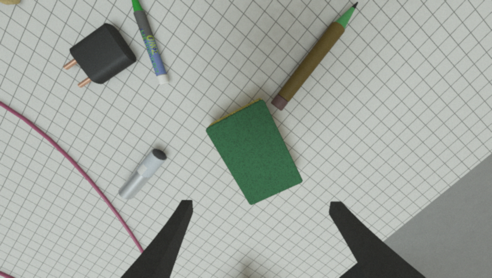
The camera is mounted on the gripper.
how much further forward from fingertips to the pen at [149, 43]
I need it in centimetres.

Roughly 10.7 centimetres.

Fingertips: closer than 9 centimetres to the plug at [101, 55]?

no

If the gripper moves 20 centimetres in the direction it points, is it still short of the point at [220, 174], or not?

no

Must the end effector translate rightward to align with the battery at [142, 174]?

no

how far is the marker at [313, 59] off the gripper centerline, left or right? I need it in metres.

For the marker at [313, 59]: 0.055 metres right.

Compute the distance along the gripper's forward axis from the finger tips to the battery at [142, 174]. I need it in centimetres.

9.6 centimetres or so.

